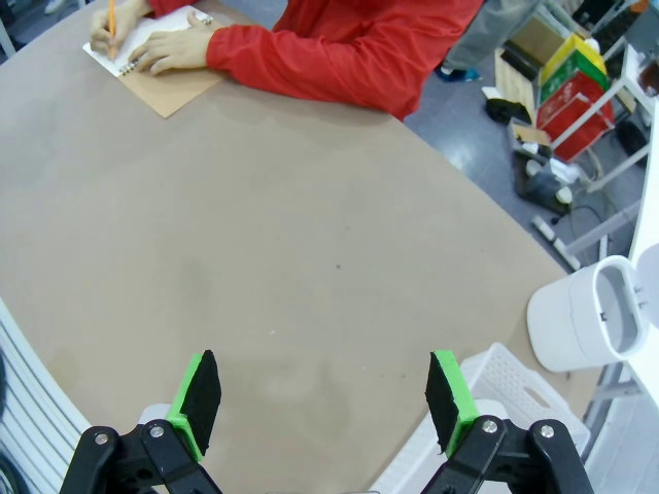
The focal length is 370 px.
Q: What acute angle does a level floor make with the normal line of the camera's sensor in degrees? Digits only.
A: 66
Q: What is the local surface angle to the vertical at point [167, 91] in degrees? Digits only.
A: 90
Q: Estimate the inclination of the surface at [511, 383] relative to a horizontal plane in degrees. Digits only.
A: 82
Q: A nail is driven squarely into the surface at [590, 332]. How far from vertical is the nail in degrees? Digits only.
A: 86
